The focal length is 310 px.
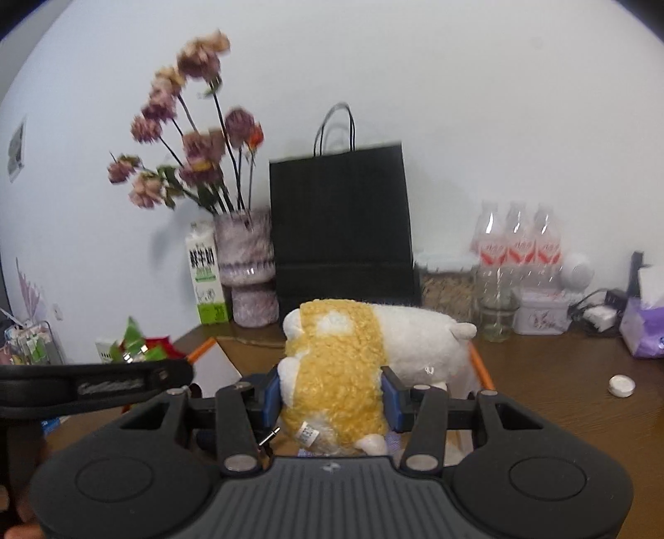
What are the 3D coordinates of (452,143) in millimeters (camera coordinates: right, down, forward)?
(240, -313, 531)

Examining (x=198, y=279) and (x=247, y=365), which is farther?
(x=198, y=279)

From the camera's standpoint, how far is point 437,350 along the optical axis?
163 mm

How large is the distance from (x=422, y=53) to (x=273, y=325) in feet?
2.220

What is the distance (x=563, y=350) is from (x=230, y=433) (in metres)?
0.523

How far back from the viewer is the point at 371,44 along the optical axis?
19.44 inches

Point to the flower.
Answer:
[141,344]

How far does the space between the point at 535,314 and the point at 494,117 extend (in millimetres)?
400

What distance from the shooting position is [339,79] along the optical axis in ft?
1.777

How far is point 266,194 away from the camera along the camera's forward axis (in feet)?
2.185

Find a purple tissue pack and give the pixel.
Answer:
[643,327]

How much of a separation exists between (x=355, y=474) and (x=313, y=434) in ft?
0.211

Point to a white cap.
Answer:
[621,385]

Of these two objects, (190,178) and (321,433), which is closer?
(321,433)

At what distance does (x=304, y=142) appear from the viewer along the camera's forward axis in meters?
0.606

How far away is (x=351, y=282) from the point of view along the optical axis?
55.7 cm

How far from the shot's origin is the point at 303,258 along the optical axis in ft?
1.882

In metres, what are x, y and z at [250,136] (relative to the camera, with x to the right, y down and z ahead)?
(-0.128, -0.253, 0.421)

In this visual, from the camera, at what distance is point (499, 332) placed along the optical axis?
477 millimetres

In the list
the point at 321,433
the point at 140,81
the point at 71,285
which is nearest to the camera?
the point at 321,433
